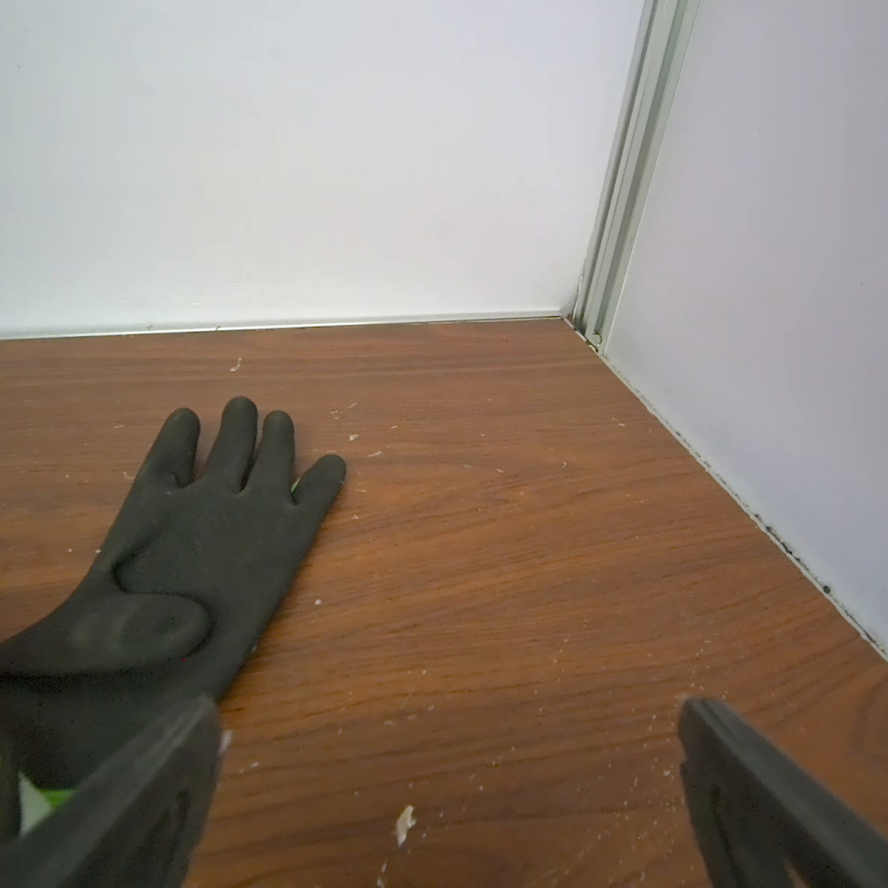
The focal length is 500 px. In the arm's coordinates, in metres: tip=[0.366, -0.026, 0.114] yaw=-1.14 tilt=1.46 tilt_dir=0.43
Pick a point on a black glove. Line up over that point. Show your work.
Black glove: pixel (157, 627)
Going straight down, the gripper lands: below the picture
Offset right in the picture ~ -0.109 m
Offset up in the picture ~ 0.072 m
Picture right, in the arm's axes = (cos(yaw), sin(yaw)) = (cos(-1.14), sin(-1.14)) = (0.418, -0.909)
Picture up, in the arm's axes = (-sin(yaw), cos(yaw)) = (0.909, 0.418)
Move = offset right * picture right + offset up * picture up = -0.109 * (0.418, -0.909) + 0.072 * (0.909, 0.418) = (0.020, 0.129) m
Target = tip + move = (0.366, -0.026) + (0.020, 0.129) = (0.386, 0.103) m
Distance to move = sqrt(0.020**2 + 0.129**2) = 0.131 m
Lined up before the move (within 0.02 m)? 0.131 >= 0.02, so no
